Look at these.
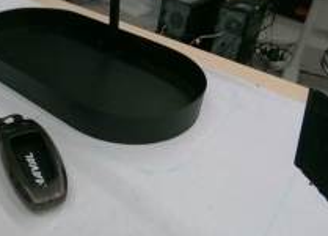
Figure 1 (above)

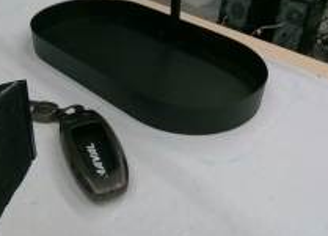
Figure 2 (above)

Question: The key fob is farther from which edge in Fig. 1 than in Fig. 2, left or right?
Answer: right

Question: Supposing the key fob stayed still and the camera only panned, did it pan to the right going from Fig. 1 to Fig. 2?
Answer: no

